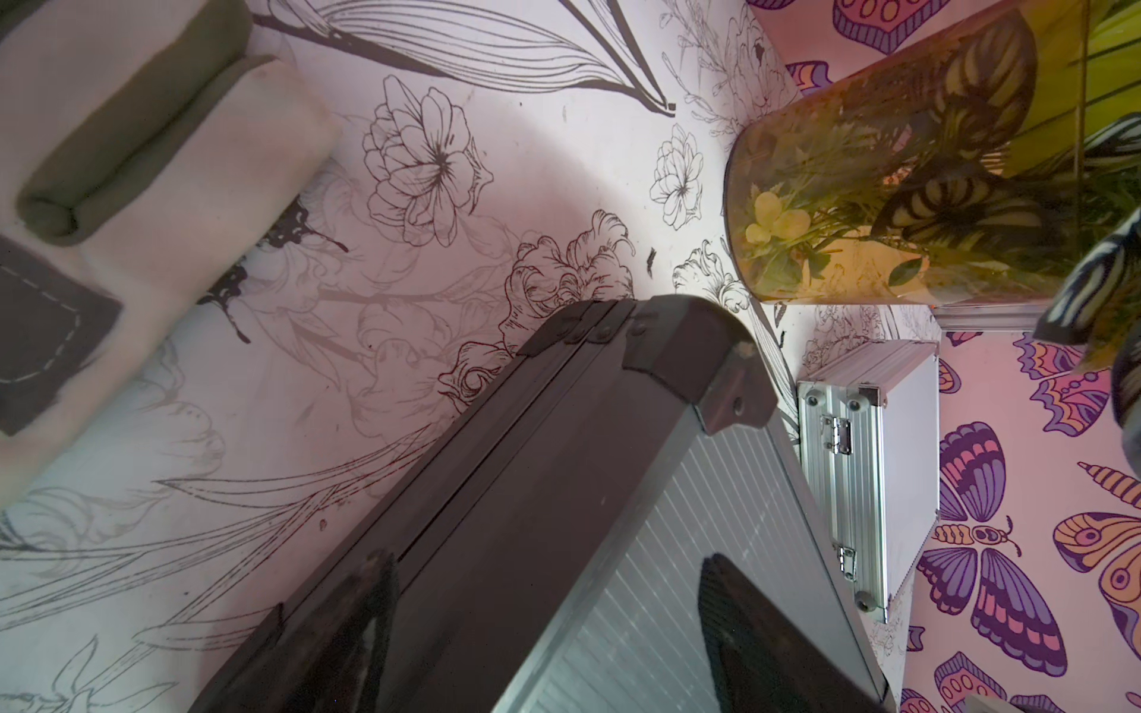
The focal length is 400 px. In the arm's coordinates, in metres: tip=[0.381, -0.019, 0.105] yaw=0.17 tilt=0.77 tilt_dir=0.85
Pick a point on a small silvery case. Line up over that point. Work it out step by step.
Small silvery case: at (889, 481)
Going straight down, the gripper lands at: (457, 502)
Error right in the image ≈ 0.398 m
Error up in the image ≈ -0.067 m (as if seen from straight overhead; perspective puts the point's pixel above the landing spot)
Image right, in the arm's axes = (cos(yaw), sin(yaw)) = (cos(0.17), sin(0.17)) = (0.986, 0.169)
Image up, in the arm's axes = (-sin(yaw), cos(yaw)) = (-0.169, 0.986)
Move = error right × image right + error up × image up = 0.398 × (0.986, 0.169) + (-0.067) × (-0.169, 0.986) = (0.404, 0.001) m
Target = tip + move = (0.381, -0.019) + (0.404, 0.001) = (0.785, -0.018) m
Length of the move = √(0.404² + 0.001²) = 0.404 m
Lined up before moving (within 0.02 m)? 0.404 ≥ 0.02, so no
